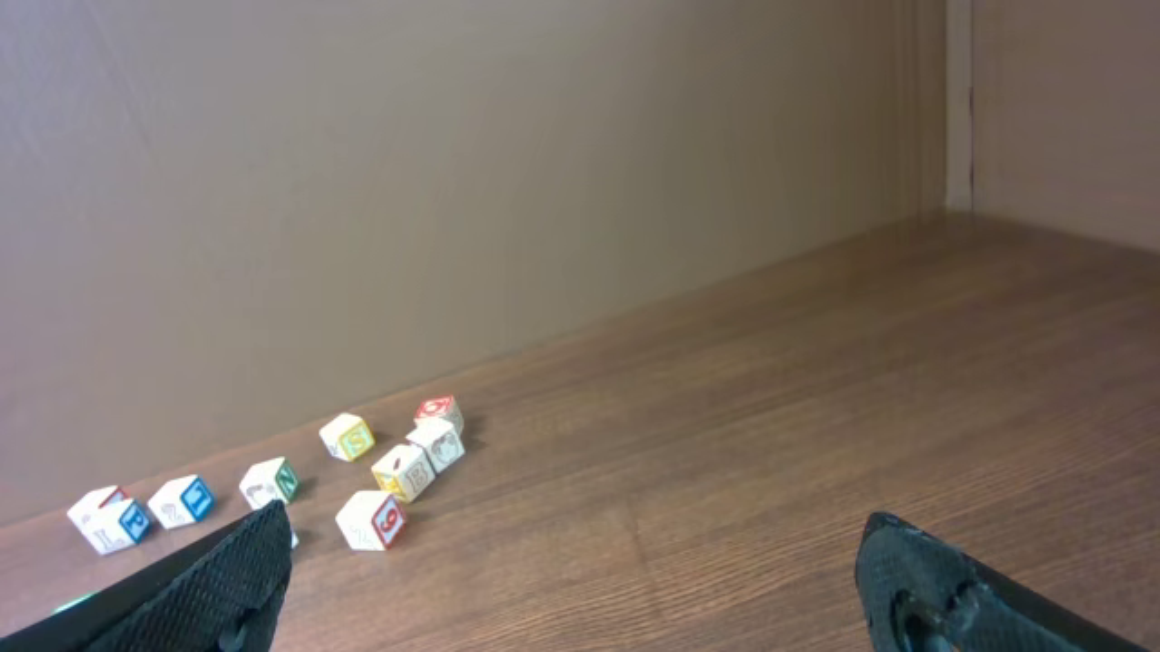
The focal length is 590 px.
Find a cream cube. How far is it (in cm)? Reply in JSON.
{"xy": [372, 517], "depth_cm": 39.8}
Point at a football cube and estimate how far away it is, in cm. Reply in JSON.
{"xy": [183, 498], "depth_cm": 50.0}
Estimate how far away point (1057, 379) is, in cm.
37.2
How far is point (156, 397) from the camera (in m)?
0.593
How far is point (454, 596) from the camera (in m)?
0.349
